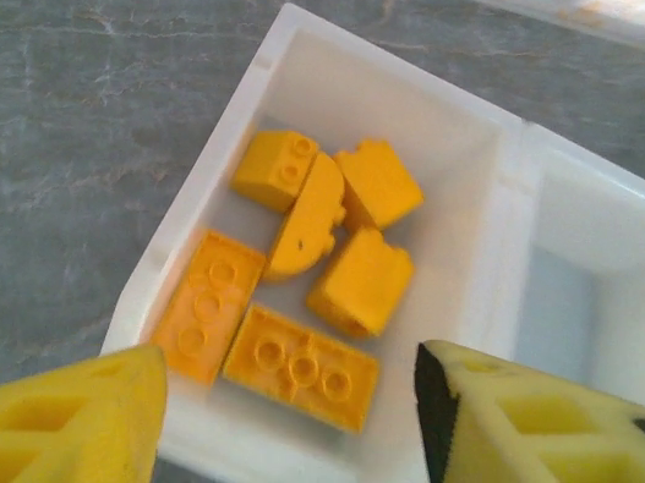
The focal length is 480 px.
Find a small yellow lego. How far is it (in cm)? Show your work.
Pixel: (357, 292)
Edge pixels: (334, 327), (391, 247)
Size in the image = sqrt((391 - 334)^2 + (327 - 247)^2) = 98 px
True size: about 4.6 cm
Depth = focal length * true size / size in the image = 480 * 4.6 / 98 = 22.5 cm
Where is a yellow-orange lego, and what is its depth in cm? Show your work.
Pixel: (282, 360)
Edge pixels: (236, 339), (371, 398)
Size in the image = sqrt((371 - 236)^2 + (398 - 339)^2) = 147 px
True size: about 6.4 cm
Depth = focal length * true size / size in the image = 480 * 6.4 / 147 = 20.9 cm
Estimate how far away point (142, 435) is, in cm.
8.5
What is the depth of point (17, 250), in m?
0.221
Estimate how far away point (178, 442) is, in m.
0.176
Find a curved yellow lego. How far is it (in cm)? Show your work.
Pixel: (304, 239)
Edge pixels: (286, 277), (340, 170)
Size in the image = sqrt((340 - 286)^2 + (277 - 170)^2) = 120 px
True size: about 5.8 cm
Depth = focal length * true size / size in the image = 480 * 5.8 / 120 = 23.2 cm
